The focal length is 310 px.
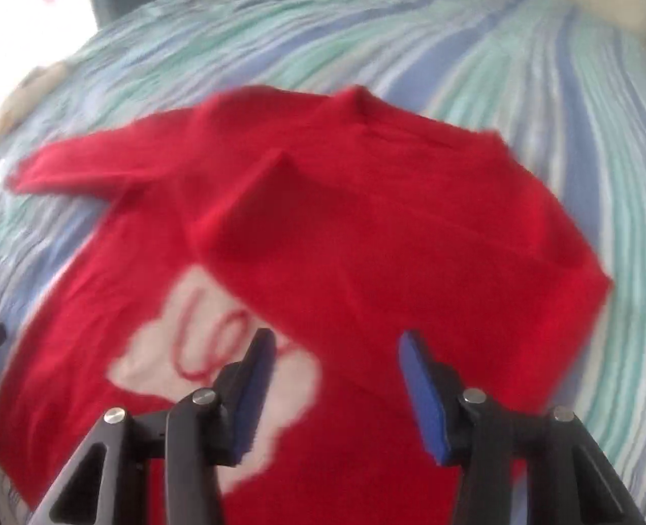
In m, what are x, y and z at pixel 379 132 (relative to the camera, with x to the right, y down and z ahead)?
(0.049, -0.114, 0.255)

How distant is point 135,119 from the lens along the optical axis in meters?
0.32

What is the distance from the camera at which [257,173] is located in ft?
0.78

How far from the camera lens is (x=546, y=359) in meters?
0.15

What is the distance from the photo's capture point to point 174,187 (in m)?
0.24

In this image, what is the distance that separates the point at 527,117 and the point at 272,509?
417 millimetres

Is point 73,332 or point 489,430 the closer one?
point 489,430

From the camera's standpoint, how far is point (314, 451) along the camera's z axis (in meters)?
0.15

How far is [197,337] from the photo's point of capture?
0.18 metres

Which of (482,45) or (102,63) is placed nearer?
(482,45)

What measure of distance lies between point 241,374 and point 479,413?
0.07 meters

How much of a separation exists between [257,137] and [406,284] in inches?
7.26

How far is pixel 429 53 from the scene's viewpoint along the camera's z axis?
35.0 cm

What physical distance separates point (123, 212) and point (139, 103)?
0.695 feet

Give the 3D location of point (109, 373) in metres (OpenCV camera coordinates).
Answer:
(-0.145, 0.076, 0.166)

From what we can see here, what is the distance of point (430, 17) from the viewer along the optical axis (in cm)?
50.2

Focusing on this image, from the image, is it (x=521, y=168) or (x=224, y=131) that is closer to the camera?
(x=521, y=168)
